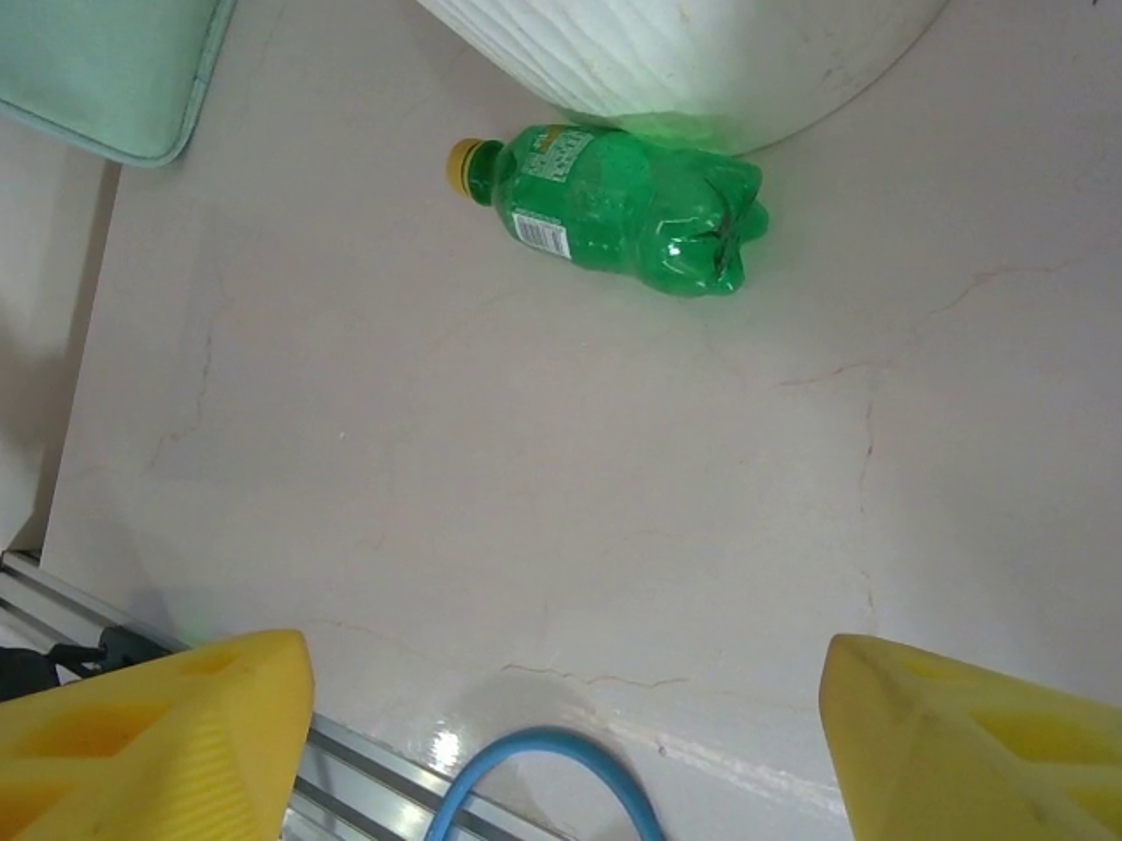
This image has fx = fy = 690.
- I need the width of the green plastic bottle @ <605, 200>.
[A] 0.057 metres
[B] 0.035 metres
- A
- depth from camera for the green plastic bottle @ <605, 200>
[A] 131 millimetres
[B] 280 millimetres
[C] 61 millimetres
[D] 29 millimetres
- B
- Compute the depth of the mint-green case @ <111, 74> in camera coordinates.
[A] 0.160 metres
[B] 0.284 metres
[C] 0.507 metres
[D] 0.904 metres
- C
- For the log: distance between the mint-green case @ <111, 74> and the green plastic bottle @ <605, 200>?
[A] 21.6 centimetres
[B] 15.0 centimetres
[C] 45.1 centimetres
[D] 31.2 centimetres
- C
